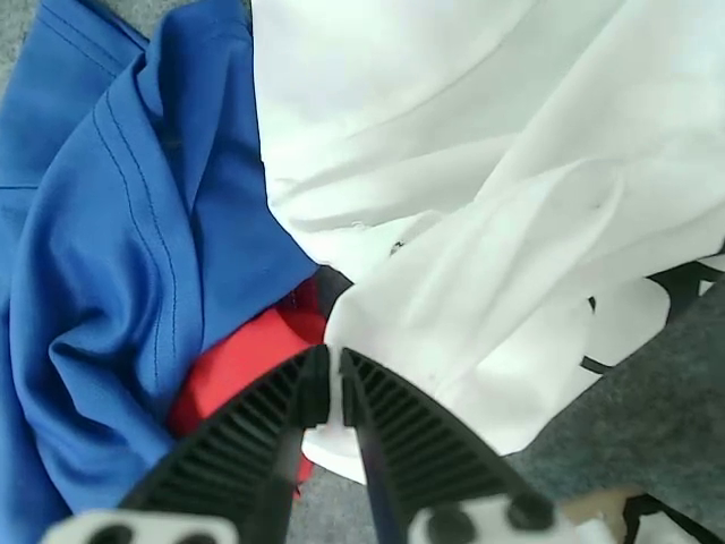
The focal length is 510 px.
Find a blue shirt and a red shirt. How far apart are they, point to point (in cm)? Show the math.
Blue shirt: pixel (113, 228), depth ≈ 18.2 cm
Red shirt: pixel (232, 364), depth ≈ 19.3 cm
Gap in the image plane ≈ 6.4 cm
Depth gap = 19.3 - 18.2 = 1.1 cm
Straight-line distance = √(gap in the image plane² + depth gap²) = √(6.4² + 1.1²) = 6.5 cm
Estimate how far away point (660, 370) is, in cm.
20.5
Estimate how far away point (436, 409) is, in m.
0.104
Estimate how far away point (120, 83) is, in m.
0.173
